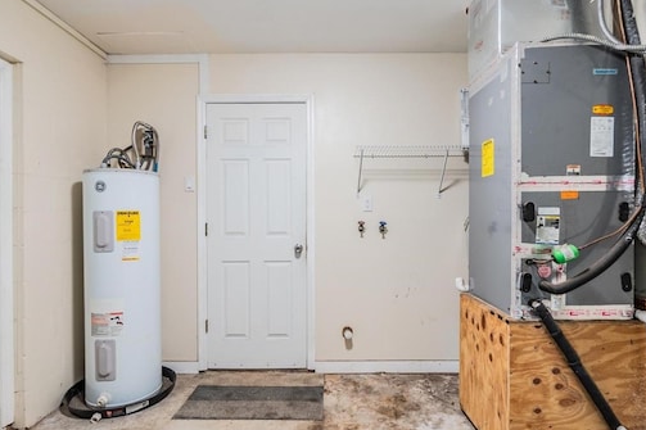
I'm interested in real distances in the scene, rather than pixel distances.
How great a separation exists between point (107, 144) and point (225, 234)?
115 centimetres

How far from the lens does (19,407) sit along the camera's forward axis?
1.87 m

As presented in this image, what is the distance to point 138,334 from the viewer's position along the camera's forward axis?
2.10m

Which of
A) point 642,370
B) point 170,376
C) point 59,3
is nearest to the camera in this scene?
point 642,370

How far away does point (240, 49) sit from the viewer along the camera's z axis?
2.60 metres

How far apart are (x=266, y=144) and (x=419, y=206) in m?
1.28

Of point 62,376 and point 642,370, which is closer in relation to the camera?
point 642,370

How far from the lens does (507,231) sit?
5.04 ft

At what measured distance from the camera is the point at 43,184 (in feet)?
6.78

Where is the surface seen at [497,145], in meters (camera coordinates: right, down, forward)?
(0.85, -0.33, 1.65)

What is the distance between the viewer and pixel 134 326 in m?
2.09

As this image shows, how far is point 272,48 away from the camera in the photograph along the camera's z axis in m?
2.58

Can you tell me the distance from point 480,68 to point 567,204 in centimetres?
84

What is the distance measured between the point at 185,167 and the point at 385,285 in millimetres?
1810

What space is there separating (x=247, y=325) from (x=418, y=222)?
156 centimetres

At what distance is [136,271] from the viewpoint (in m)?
2.12

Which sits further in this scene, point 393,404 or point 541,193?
point 393,404

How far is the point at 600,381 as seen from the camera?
4.81 feet

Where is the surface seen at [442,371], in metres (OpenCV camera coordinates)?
(0.93, 1.22, 2.53)

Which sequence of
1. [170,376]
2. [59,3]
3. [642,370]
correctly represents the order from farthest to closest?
[170,376] → [59,3] → [642,370]

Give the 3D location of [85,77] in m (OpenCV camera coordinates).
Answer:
(-1.67, -0.96, 2.46)

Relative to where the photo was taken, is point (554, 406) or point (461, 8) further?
point (461, 8)

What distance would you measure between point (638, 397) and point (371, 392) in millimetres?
1414
